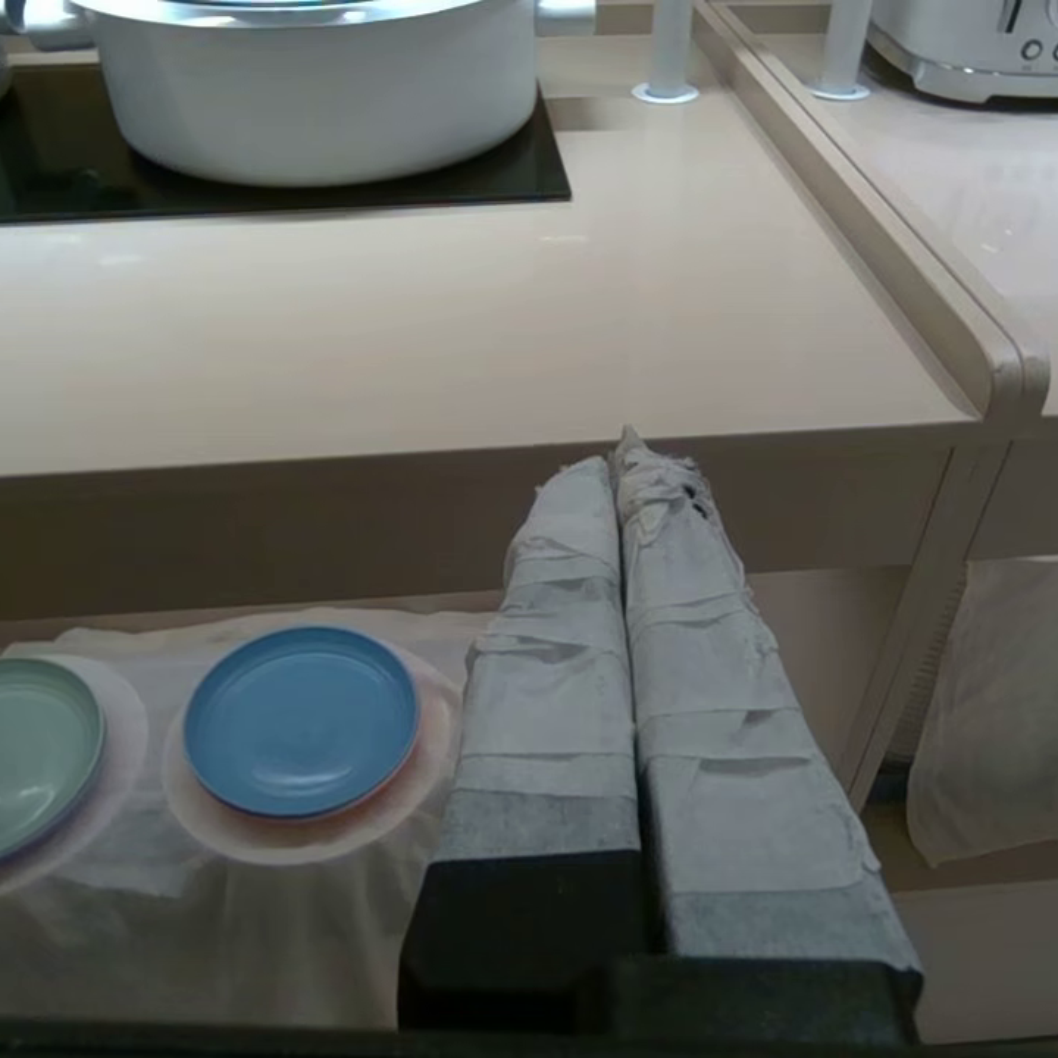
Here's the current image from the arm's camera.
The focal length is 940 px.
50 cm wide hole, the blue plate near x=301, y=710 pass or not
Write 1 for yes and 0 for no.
1
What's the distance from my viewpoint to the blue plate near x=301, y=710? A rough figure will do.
About 32 in.
